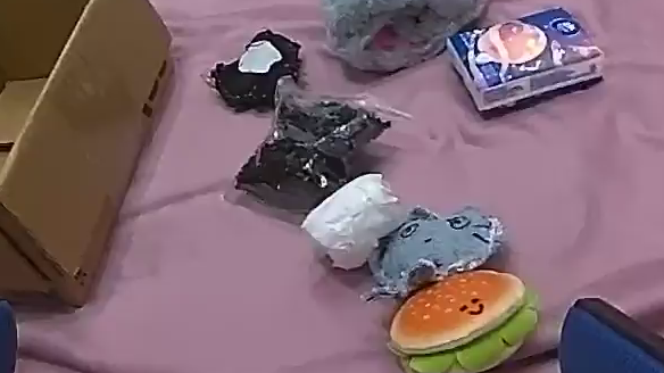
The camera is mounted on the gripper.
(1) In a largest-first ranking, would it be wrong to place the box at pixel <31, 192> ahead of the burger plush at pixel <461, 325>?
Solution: no
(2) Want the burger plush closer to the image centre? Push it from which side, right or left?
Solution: right
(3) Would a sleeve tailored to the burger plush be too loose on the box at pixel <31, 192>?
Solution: no
